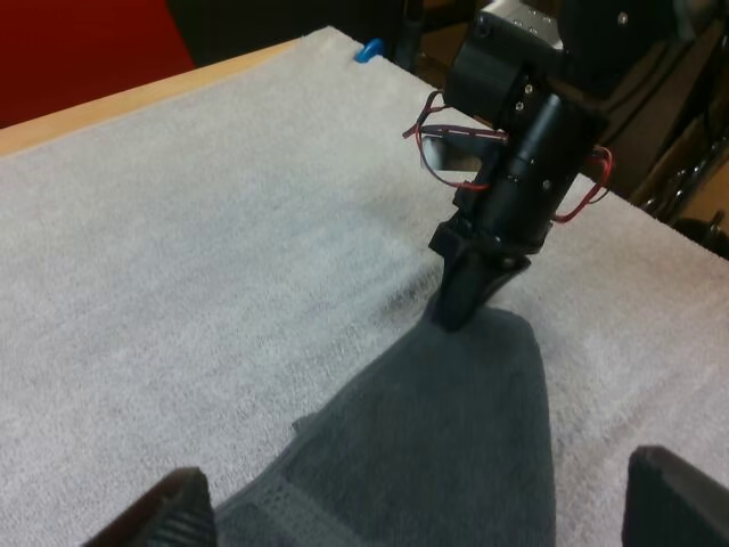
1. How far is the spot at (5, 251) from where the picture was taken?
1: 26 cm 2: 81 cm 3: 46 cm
3
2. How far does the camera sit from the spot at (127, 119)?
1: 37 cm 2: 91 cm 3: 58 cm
3
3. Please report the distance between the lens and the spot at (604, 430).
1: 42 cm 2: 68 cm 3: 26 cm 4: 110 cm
1
